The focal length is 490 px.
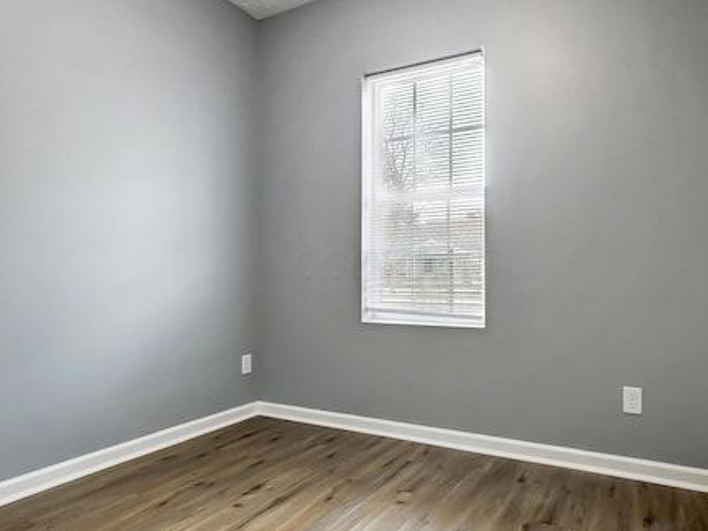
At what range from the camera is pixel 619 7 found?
7.54 feet

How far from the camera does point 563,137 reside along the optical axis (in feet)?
8.03

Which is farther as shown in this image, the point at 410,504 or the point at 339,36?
the point at 339,36

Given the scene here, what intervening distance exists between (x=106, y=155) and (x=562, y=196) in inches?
93.5

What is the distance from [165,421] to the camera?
2.98m

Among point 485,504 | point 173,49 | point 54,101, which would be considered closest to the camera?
point 485,504

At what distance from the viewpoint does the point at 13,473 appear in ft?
7.63

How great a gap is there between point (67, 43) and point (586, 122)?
8.45 ft

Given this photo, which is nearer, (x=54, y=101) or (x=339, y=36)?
(x=54, y=101)

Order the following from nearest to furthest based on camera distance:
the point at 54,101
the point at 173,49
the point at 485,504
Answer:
the point at 485,504 → the point at 54,101 → the point at 173,49

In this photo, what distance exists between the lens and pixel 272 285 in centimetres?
354

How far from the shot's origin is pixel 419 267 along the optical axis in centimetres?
300

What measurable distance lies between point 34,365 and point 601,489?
2.64 meters

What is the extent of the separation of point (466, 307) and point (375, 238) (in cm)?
75

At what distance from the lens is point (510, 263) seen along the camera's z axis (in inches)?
103

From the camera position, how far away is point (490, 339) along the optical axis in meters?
2.66

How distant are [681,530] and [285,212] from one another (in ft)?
9.08

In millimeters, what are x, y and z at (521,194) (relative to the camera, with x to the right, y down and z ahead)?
(903, -379, 2576)

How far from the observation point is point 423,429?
113 inches

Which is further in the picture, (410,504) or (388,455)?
(388,455)

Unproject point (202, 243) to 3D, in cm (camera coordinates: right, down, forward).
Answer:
(-94, -14, 321)

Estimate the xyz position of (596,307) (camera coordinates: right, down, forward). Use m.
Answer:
(1.21, 0.21, 2.37)

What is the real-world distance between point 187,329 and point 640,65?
286 centimetres
